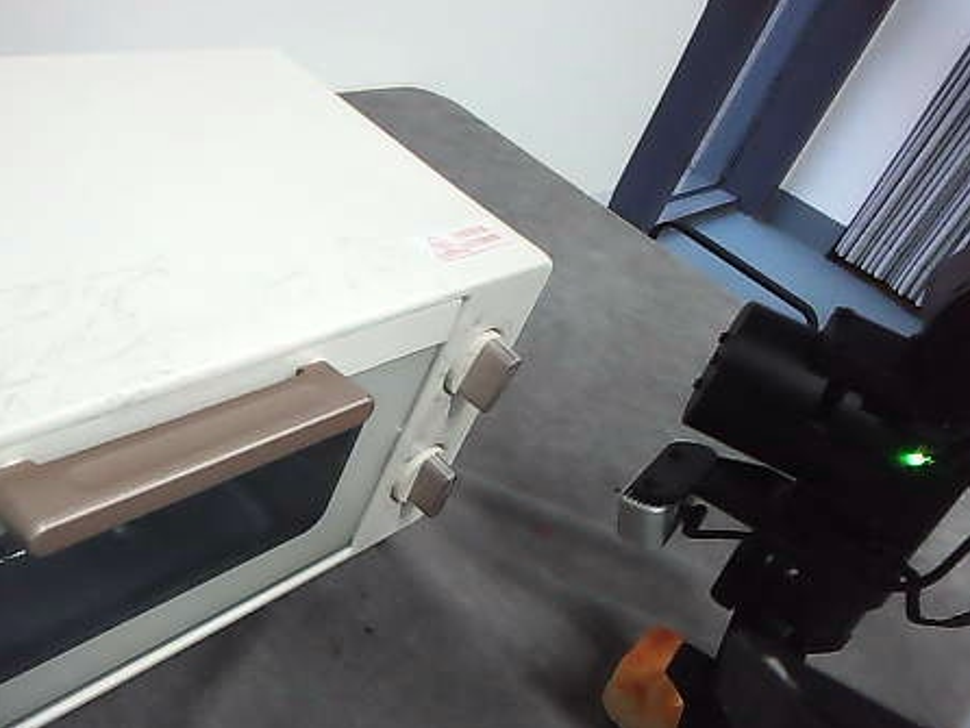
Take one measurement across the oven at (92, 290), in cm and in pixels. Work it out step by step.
Real size ≈ 28.1 cm
Edges: (81, 56), (112, 688)
Apparent size = √((112 − 81)² + (688 − 56)²) = 633 px
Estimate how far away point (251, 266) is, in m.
0.366
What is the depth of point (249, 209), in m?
0.397
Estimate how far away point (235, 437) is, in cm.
31.3
